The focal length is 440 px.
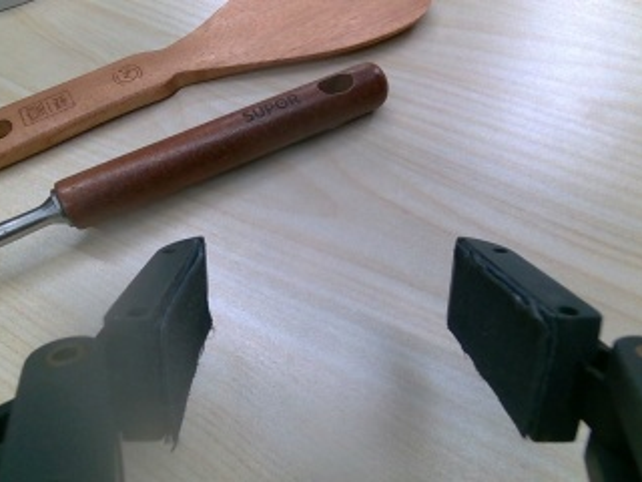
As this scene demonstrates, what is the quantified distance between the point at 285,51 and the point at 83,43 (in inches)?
3.73

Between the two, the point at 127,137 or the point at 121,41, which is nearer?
the point at 127,137

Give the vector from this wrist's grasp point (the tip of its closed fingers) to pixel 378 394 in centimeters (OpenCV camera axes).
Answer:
(1.5, 3.5, 1.1)

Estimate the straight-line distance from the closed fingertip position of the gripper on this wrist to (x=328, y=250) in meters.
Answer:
0.032

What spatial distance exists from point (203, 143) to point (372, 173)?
61mm

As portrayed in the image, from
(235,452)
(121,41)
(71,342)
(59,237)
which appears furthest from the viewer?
(121,41)

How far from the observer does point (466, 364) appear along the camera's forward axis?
0.424 ft

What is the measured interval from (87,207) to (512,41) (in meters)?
0.189

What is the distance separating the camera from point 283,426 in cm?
11.8

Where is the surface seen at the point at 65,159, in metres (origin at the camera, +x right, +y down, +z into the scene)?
(-0.097, -0.031, 0.158)

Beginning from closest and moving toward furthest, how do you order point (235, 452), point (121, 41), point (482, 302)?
point (482, 302), point (235, 452), point (121, 41)

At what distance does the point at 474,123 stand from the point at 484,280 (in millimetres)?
107

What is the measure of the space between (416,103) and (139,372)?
15.1 centimetres

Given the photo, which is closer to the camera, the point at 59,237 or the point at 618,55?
the point at 59,237

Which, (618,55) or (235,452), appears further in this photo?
(618,55)

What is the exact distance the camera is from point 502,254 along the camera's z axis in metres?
0.091

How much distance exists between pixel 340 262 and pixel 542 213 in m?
0.073

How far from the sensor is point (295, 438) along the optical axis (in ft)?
0.383

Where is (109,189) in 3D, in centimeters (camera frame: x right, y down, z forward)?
(-6.7, -1.6, 13.3)

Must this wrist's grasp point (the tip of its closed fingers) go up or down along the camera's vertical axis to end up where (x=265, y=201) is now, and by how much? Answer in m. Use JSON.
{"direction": "up", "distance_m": 0.022}

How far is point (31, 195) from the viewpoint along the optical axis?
0.149 metres

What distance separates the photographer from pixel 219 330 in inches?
5.11

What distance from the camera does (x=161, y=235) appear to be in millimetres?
144

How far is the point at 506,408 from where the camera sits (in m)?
0.081

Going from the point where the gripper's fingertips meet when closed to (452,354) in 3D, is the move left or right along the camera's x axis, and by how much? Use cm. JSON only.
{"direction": "right", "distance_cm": 3.8}

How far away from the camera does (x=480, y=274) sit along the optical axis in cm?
8.7

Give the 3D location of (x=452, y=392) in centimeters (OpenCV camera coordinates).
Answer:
(3.7, 4.3, 12.5)
